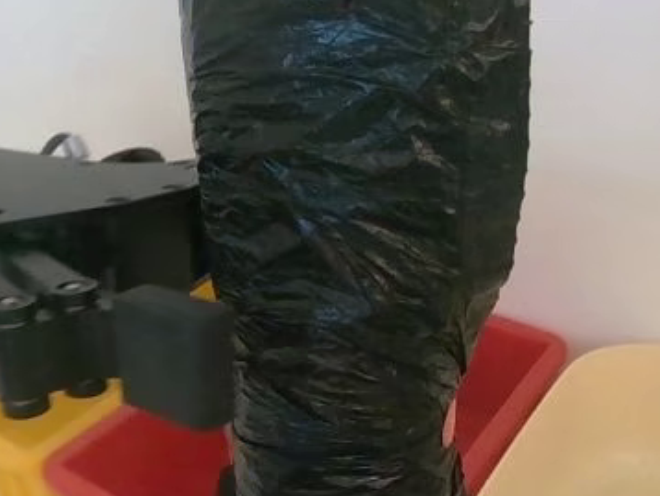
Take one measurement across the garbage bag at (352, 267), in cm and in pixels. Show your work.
Physical span ≈ 5.2 cm
Endpoints: (212, 267), (509, 267)
Apparent span = 509 - 212 = 297 px
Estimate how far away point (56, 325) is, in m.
0.11
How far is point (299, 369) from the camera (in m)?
0.13
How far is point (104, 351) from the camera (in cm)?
10.9
